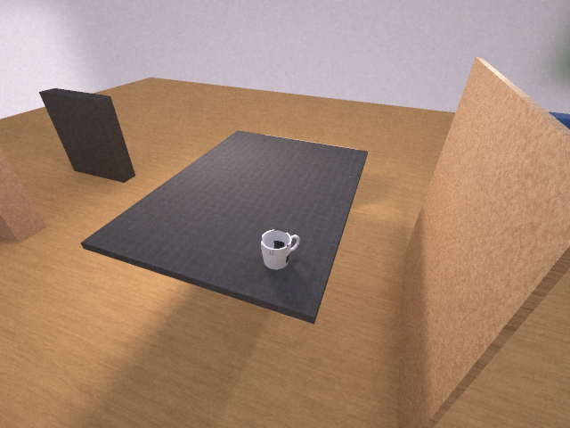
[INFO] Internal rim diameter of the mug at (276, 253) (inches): 3
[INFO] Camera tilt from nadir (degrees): 54
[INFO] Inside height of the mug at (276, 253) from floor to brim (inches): 3
